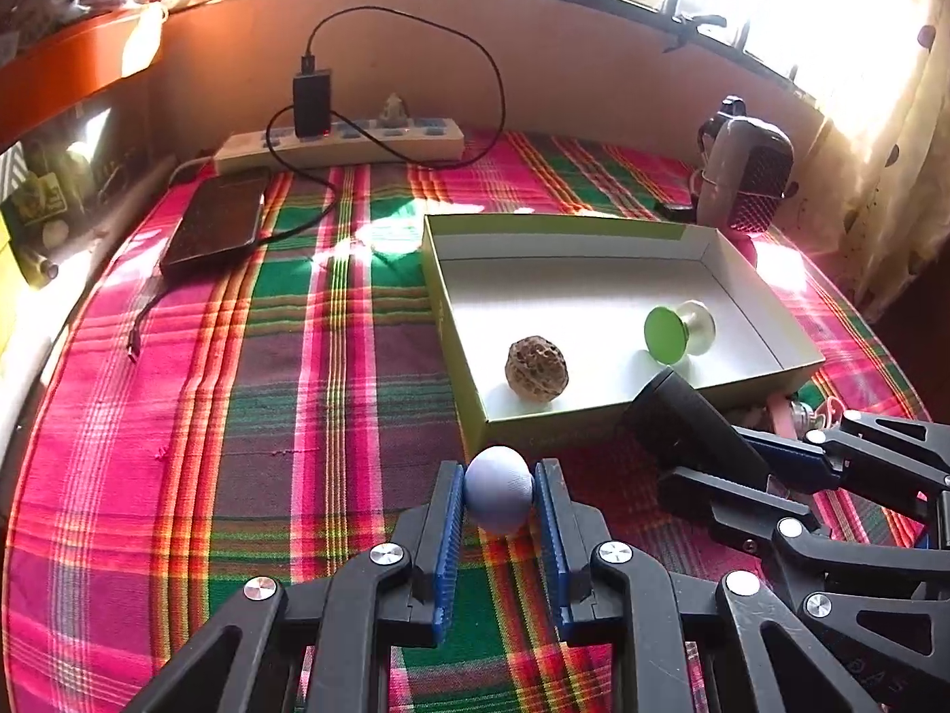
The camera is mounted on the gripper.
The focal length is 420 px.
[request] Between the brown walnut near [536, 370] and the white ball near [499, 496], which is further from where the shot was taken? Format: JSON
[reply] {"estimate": "brown walnut"}
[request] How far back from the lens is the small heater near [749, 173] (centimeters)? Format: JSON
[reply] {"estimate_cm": 31.1}
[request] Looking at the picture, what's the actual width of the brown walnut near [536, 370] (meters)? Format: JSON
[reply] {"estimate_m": 0.027}
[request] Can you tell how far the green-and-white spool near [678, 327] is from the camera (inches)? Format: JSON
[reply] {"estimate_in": 8.4}
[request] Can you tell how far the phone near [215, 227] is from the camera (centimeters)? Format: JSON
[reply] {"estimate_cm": 24.2}
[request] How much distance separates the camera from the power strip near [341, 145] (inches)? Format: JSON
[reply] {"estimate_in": 13.3}
